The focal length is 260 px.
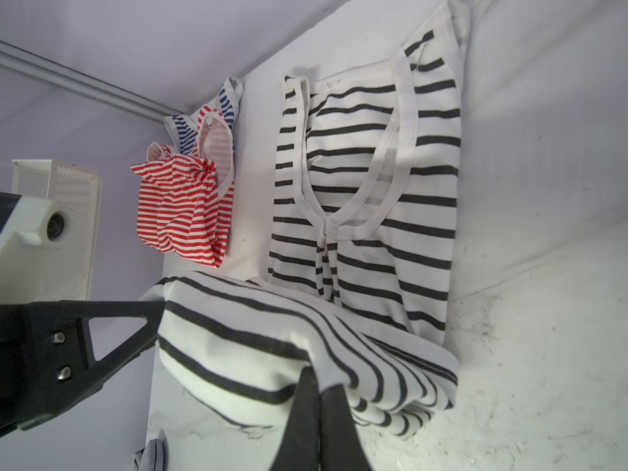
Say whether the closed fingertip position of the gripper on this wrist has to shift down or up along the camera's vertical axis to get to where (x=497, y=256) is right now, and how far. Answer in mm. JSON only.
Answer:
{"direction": "up", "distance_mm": 38}

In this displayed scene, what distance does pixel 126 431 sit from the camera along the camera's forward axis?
57.0 centimetres

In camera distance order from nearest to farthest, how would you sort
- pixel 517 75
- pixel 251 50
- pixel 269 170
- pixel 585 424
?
1. pixel 585 424
2. pixel 517 75
3. pixel 269 170
4. pixel 251 50

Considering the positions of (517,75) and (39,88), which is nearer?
(517,75)

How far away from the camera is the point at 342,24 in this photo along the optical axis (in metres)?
0.259

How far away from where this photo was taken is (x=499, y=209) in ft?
0.512

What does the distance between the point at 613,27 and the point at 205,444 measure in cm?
54.9

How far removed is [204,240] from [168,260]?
28.1 cm

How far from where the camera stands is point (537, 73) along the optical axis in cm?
14.8

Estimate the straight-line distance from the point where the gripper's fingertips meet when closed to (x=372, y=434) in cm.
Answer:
14.8

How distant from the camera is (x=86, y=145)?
52.0 cm

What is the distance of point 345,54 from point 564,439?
300 millimetres

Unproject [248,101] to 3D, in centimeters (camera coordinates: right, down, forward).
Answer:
(-9.4, -17.9, 37.8)

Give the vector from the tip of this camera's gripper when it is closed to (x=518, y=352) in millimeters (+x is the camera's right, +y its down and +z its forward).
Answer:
(112, 11, 49)

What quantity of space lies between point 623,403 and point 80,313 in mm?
295

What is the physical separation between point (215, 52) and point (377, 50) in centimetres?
29.4

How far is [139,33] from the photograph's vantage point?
380mm

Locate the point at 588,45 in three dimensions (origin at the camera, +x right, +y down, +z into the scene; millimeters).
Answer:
(143, -92, 134)

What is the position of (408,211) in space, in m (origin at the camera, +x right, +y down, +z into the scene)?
(0.068, -0.016, 0.188)

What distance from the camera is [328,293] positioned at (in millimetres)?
239

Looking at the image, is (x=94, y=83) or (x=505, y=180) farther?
(x=94, y=83)

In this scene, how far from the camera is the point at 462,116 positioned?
0.174m

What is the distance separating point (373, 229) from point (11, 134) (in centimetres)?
63.3

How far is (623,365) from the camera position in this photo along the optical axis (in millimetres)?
119

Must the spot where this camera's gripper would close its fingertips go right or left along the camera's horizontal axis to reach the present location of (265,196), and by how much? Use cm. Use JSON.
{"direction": "left", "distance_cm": 6.2}

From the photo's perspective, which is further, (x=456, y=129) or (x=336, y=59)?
(x=336, y=59)

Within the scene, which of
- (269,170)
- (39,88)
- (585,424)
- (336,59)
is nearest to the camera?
(585,424)
